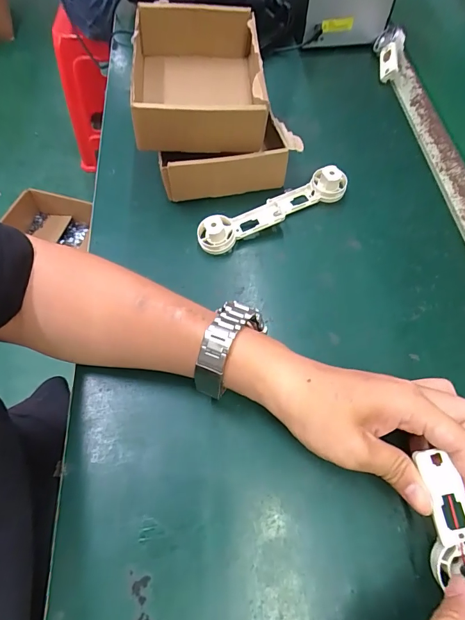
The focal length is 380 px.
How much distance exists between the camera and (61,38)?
107.4cm

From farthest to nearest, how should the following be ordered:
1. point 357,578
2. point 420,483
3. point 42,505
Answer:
1. point 42,505
2. point 357,578
3. point 420,483

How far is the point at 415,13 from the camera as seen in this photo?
0.703 metres

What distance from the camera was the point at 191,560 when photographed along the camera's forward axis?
0.893ft

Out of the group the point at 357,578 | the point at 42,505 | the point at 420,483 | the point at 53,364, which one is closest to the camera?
the point at 420,483

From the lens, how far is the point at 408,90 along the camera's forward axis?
53.9 cm

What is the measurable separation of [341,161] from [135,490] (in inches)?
16.80

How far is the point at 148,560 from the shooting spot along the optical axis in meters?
0.271

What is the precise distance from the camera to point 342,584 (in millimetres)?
267

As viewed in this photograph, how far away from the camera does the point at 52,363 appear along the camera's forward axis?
1.792ft

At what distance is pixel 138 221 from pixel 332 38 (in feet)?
1.409

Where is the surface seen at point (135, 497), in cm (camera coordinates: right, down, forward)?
(-7.4, 14.3, 28.9)

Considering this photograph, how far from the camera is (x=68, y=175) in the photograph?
146.7 cm

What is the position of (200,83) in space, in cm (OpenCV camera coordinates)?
(-4.1, -29.4, 49.3)

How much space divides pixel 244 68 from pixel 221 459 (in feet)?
1.497

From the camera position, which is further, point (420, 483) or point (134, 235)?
point (134, 235)

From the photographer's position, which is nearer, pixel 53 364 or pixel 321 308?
pixel 321 308

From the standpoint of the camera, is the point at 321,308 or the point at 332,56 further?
the point at 332,56

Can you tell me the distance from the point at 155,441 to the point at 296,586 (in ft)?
0.474

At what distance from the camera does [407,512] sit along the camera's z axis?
0.285 m

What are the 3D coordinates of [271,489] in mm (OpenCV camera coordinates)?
(30, 138, 291)

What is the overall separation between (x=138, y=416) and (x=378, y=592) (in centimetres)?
21.7

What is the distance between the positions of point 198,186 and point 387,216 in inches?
8.27
